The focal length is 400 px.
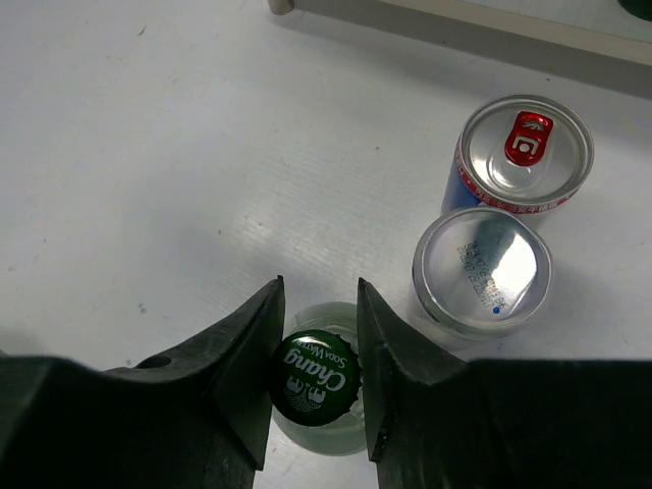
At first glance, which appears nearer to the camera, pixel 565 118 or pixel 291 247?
pixel 565 118

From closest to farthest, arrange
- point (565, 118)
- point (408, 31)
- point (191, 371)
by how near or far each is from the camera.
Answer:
1. point (191, 371)
2. point (565, 118)
3. point (408, 31)

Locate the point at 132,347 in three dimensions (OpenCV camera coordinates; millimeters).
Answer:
(-153, 80, 301)

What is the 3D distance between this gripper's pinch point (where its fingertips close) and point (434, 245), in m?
0.048

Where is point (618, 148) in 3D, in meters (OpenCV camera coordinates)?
(0.209, -0.069, 0.291)

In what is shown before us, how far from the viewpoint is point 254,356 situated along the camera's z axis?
92 millimetres

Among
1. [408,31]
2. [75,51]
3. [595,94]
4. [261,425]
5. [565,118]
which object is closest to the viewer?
[261,425]

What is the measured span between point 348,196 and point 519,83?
0.165 m

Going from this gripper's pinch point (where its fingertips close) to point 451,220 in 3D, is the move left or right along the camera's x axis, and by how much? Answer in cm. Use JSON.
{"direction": "right", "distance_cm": 5.2}

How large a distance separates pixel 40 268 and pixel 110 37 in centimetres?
24.4

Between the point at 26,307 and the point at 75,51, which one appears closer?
the point at 26,307

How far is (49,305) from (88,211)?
0.273ft

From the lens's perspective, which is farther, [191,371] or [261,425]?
[261,425]

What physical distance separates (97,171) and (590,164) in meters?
0.373

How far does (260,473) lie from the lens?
0.321ft

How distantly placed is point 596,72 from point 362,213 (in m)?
0.216

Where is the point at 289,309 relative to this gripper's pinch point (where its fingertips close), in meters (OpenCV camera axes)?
(-0.027, 0.030, 0.143)

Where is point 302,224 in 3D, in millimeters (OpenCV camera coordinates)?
(-25, -14, 310)

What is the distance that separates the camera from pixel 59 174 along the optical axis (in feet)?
1.186

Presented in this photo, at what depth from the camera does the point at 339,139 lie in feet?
1.077

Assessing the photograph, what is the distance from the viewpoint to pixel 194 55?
1.249 ft

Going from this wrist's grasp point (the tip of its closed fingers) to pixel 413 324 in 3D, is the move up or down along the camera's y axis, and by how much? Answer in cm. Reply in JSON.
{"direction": "down", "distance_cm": 3.8}

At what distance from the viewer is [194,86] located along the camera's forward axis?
369 mm

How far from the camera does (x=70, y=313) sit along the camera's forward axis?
0.318 metres

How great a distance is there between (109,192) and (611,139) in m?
0.407

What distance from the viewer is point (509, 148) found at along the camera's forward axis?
162mm

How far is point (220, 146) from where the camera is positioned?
34.4cm
